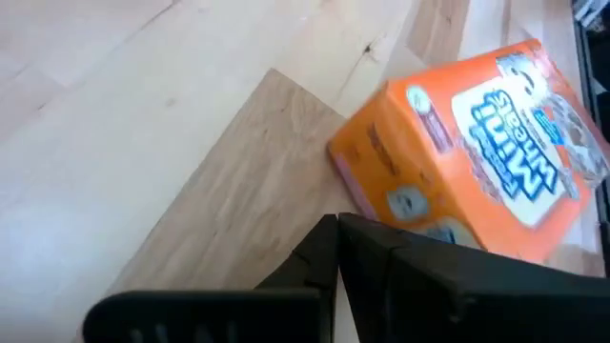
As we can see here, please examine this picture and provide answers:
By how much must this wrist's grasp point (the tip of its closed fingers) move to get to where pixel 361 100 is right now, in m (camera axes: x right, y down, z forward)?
(0.016, -0.054, 0.039)

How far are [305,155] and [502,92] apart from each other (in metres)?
0.08

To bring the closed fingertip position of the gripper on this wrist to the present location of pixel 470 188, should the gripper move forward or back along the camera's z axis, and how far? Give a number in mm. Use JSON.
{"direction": "back", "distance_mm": 21}

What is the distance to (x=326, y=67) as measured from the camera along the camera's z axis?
0.479 feet

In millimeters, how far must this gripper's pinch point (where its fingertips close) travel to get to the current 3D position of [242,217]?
33

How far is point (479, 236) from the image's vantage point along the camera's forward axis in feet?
0.28

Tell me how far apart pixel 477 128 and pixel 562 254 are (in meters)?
0.14

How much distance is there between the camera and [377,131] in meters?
0.10

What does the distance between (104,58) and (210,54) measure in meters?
0.04

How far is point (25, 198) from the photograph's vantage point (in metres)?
0.07

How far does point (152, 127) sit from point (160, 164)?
0.041ft

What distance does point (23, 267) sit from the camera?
0.07m

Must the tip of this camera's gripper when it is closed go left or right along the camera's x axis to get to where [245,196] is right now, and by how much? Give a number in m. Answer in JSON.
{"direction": "left", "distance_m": 0.031}

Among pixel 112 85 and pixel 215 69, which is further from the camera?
pixel 215 69

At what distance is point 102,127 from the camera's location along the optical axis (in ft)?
0.29

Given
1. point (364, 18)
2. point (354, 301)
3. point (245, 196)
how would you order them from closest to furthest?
point (354, 301)
point (245, 196)
point (364, 18)

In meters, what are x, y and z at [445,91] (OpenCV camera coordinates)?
(0.044, -0.026, 0.099)

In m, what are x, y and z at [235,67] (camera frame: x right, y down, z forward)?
(-0.028, -0.041, 0.120)

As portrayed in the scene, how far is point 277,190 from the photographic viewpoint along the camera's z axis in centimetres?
11.0

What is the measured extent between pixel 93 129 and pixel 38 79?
0.062ft

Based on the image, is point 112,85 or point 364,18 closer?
point 112,85

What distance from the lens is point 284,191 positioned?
0.11m

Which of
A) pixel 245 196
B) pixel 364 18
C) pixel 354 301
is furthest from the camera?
pixel 364 18

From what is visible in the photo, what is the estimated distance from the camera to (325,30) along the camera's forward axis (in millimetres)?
156

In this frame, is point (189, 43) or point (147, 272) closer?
point (147, 272)

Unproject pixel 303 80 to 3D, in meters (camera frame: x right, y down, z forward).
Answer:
(-0.002, -0.041, 0.135)

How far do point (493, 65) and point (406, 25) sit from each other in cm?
9.3
